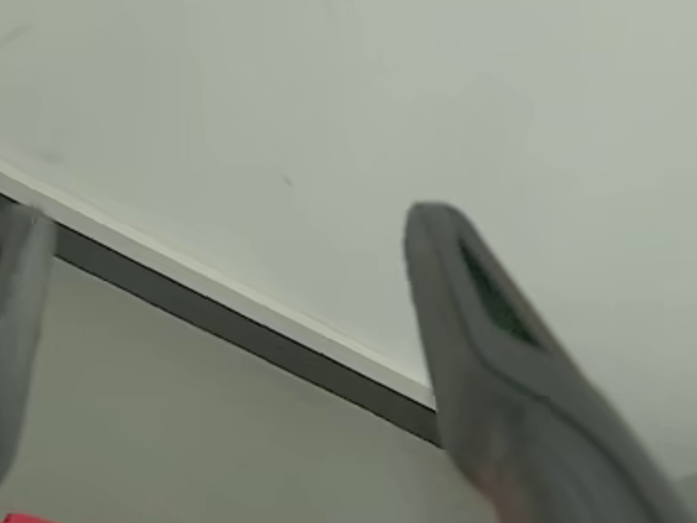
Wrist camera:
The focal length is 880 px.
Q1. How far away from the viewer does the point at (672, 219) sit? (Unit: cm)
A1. 84.4 cm

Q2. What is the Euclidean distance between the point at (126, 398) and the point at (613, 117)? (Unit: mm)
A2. 489 mm

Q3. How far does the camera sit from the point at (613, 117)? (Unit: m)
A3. 0.775 m

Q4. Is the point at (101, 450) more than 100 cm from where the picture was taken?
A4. No

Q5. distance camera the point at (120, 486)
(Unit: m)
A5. 0.713 m

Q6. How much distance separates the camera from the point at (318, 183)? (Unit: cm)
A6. 80.4 cm

